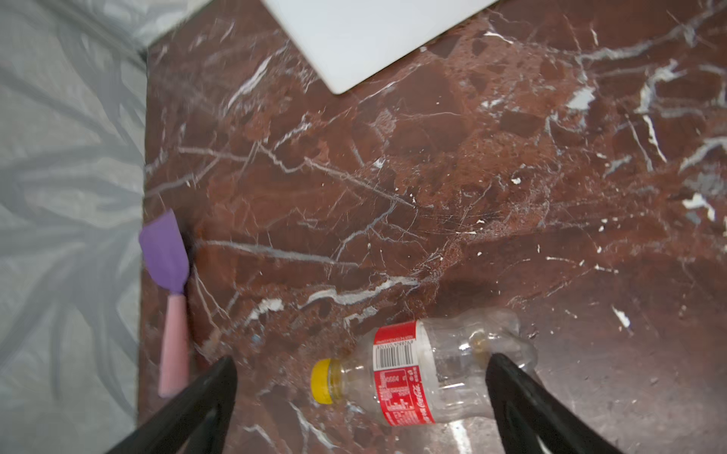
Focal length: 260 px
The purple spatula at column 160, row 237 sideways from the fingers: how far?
Just about 25.8 centimetres left.
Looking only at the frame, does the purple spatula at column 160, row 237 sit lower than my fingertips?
Nope.
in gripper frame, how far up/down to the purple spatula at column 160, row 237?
Move the gripper 7.3 centimetres down.
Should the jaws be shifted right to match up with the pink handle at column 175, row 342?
nope
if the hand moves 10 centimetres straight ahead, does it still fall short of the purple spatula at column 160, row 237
yep
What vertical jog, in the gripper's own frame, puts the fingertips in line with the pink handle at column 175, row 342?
The gripper should go 15.5 centimetres down.
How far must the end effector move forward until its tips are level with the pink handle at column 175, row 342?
14.6 centimetres from the fingertips.
